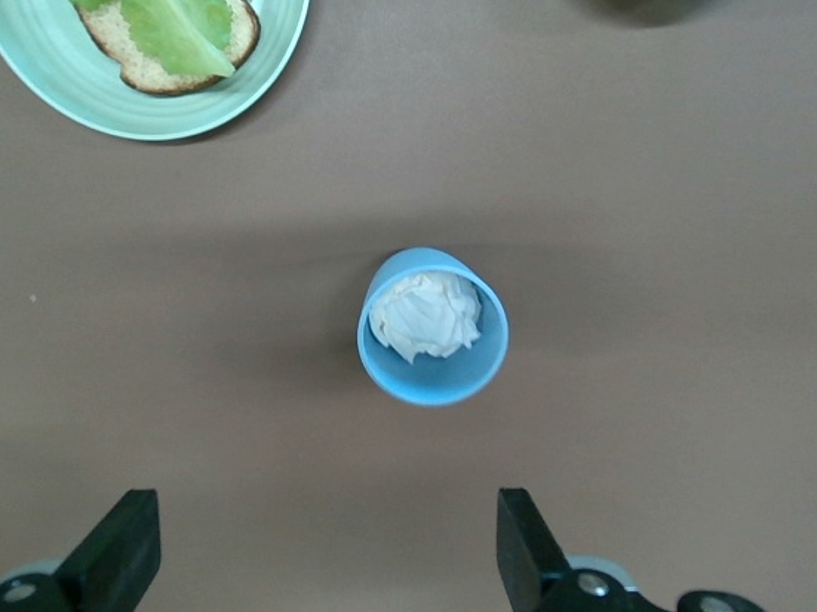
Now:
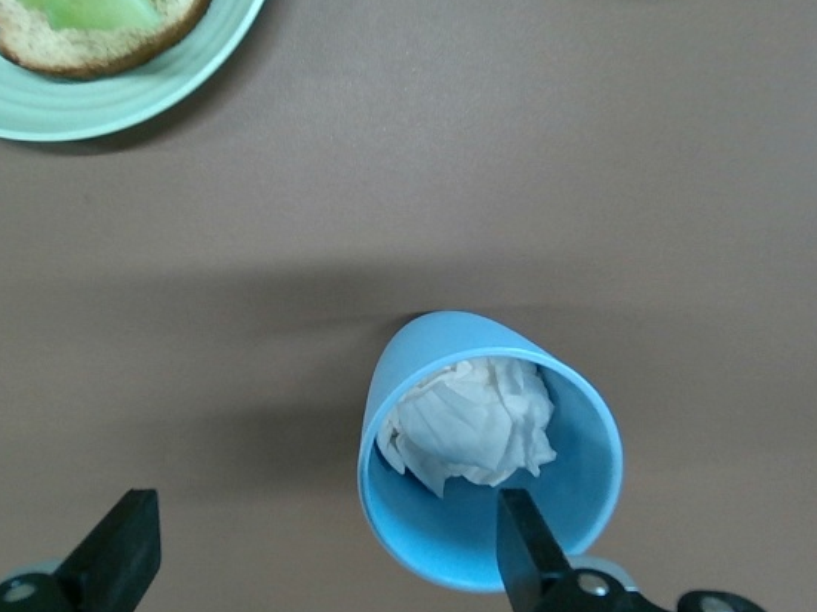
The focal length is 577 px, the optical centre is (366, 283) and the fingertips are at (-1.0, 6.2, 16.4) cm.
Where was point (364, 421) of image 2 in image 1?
[361, 315]
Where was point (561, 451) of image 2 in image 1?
[483, 332]
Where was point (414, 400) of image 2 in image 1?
[394, 303]
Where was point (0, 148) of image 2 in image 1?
[121, 145]
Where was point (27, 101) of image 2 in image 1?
[140, 111]
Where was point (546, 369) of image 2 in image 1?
[475, 284]
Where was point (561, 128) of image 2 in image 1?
[496, 122]
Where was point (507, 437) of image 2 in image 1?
[452, 325]
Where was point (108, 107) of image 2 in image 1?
[192, 114]
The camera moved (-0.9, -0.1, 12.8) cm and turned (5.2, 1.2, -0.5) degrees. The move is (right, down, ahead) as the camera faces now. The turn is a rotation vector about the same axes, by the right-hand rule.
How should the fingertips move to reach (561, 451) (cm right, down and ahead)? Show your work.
Match in image 1: (483, 332)
Lens distortion: small
Without the rotation = (483, 332) rotated by (-5.2, -1.2, 0.5) degrees = (471, 386)
Parallax in x = 471 - 561 = -90 px
Pixels from centre = 471 - 366 = 105 px
Depth = (focal length · move right - pixels from centre · move ahead) / parallax = (577 · (-0.9) - 105 · 12.8) / (-90) = (-519.3 - 1344) / (-90) = -1863.3 / (-90) = 20.7 cm
Right of the camera = (x - centre x) · depth / focal length = (561 - 366) · 20.7 / 577 = 7.0 cm
Down from the camera = (y - centre y) · depth / focal length = (451 - 283) · 20.7 / 577 = 6.0 cm
Offset = (right, down, depth) - fingertips = (7.0, 6.0, 20.7) - (-1.0, 6.2, 16.4) = (8.0, -0.2, 4.3) cm
Between the fingers? no
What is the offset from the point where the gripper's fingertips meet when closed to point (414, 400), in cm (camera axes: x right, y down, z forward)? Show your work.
Match in image 1: (394, 303)
Lens distortion: small
Without the rotation = (394, 303) rotated by (-5.2, -1.2, 0.5) degrees = (382, 356)
Parallax in y = 356 - 400 = -44 px
Pixels from centre = 356 - 283 = 73 px
Depth = (focal length · move down - pixels from centre · move ahead) / parallax = (577 · (-0.1) - 73 · 12.8) / (-44) = (-57.7 - 934.4) / (-44) = -992.1 / (-44) = 22.5 cm
Right of the camera = (x - centre x) · depth / focal length = (414 - 366) · 22.5 / 577 = 1.9 cm
Down from the camera = (y - centre y) · depth / focal length = (400 - 283) · 22.5 / 577 = 4.6 cm
Offset = (right, down, depth) - fingertips = (1.9, 4.6, 22.5) - (-1.0, 6.2, 16.4) = (2.9, -1.6, 6.1) cm
Between the fingers? no
